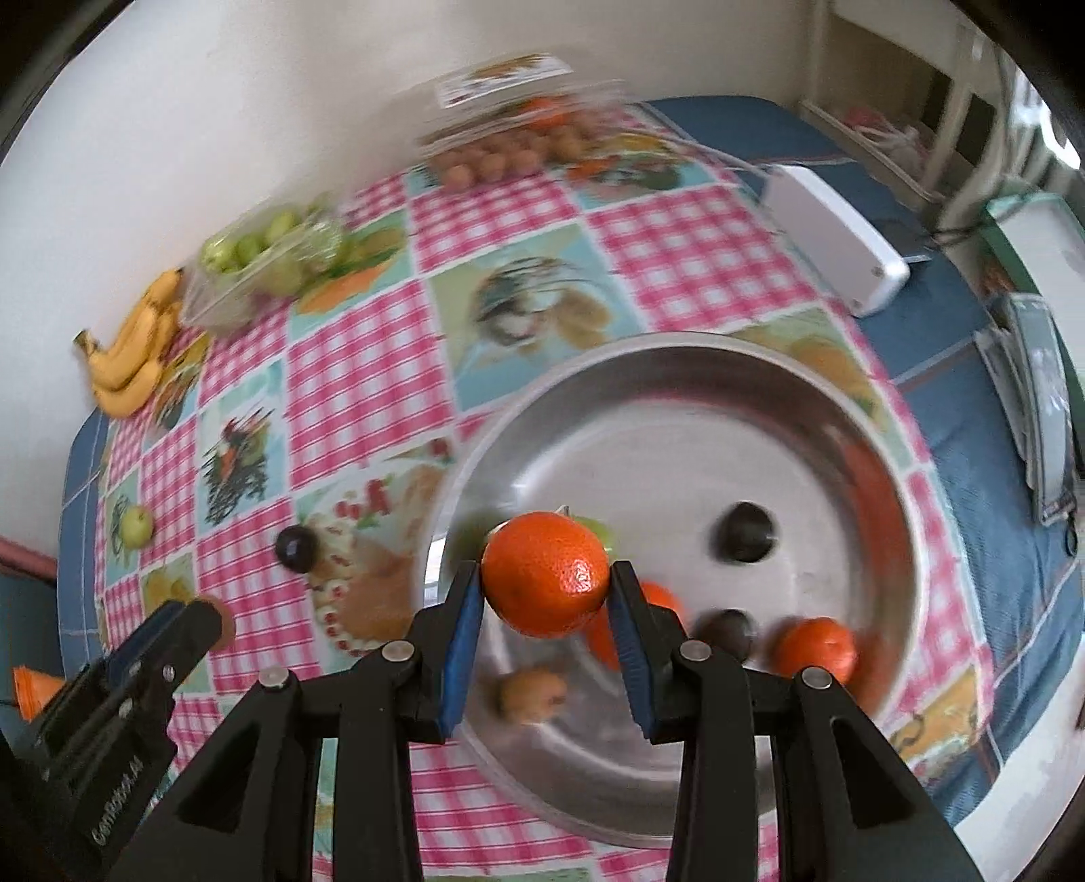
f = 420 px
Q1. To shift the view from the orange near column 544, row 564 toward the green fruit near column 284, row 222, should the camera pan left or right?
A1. Left

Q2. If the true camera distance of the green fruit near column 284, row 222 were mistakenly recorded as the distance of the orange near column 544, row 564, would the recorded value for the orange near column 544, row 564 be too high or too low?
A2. Too high

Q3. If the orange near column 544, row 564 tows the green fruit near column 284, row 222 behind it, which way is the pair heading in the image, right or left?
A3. Right

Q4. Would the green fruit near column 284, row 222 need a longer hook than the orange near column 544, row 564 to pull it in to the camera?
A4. Yes

